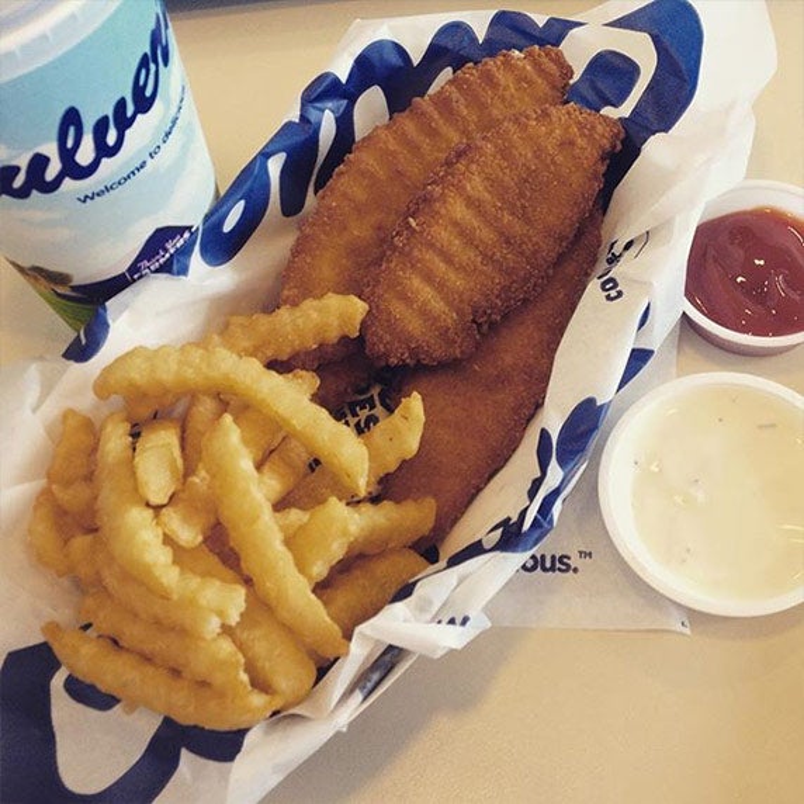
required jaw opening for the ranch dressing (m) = 0.07
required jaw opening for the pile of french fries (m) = 0.10
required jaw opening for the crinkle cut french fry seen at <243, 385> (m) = 0.01
